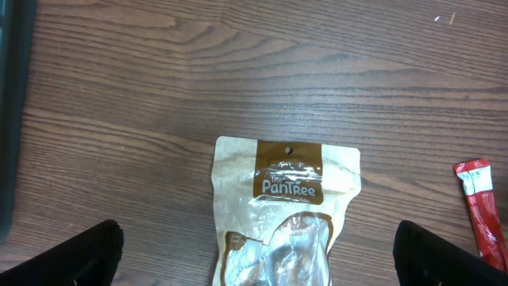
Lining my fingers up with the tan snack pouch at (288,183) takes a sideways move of 34 mm right.
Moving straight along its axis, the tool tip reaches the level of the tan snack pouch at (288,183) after 146 mm.
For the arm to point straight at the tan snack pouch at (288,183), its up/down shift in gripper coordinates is 78 mm down.
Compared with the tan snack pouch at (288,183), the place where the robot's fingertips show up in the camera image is lower.
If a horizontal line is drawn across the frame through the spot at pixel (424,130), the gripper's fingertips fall below it.
